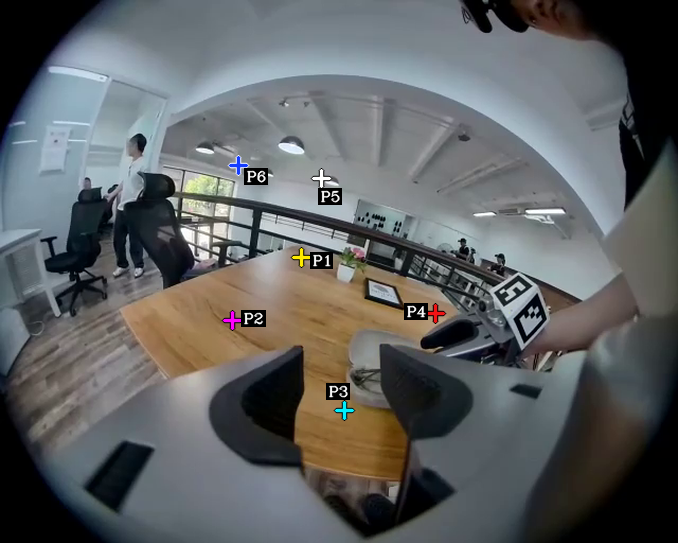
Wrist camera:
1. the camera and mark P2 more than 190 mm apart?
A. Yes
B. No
A. Yes
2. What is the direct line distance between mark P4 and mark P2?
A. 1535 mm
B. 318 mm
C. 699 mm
C. 699 mm
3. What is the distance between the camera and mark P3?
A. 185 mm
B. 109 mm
A. 185 mm
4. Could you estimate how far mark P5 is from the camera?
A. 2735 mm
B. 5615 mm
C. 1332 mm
B. 5615 mm
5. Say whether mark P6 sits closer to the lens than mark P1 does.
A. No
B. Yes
A. No
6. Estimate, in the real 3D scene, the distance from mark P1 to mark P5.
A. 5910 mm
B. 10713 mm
A. 5910 mm
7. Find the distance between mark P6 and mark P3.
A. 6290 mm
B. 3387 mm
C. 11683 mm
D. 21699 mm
A. 6290 mm
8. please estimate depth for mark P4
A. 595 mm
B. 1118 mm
A. 595 mm
